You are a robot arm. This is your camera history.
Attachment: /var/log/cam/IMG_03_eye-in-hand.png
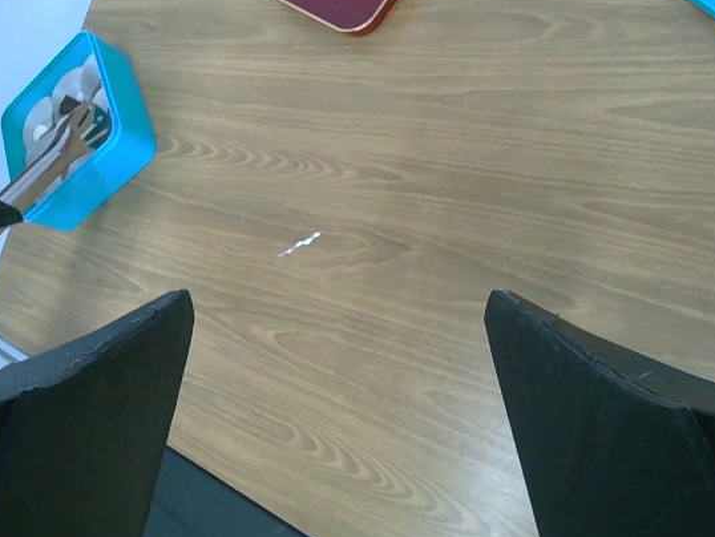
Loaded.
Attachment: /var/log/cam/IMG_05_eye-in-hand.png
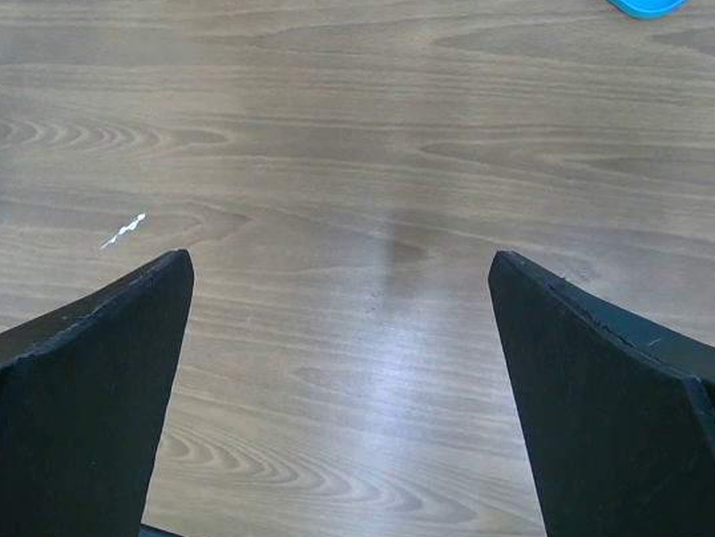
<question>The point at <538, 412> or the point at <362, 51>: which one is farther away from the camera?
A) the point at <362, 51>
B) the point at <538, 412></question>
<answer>A</answer>
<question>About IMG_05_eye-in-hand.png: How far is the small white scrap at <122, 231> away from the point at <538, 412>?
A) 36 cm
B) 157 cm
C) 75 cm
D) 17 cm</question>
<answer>A</answer>
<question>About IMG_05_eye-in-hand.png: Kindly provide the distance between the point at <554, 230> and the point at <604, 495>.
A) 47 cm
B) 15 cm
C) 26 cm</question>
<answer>C</answer>
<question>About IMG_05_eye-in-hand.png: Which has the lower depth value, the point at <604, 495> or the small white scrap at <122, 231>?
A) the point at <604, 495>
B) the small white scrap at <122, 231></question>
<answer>A</answer>
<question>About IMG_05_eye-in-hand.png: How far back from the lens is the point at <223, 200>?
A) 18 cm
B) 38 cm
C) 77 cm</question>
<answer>B</answer>
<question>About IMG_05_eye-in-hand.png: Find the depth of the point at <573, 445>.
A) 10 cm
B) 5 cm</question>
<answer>A</answer>
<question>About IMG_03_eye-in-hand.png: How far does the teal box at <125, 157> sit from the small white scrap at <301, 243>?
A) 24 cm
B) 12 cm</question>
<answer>A</answer>
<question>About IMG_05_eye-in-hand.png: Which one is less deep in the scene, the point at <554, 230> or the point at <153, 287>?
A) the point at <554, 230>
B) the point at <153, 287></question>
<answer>B</answer>
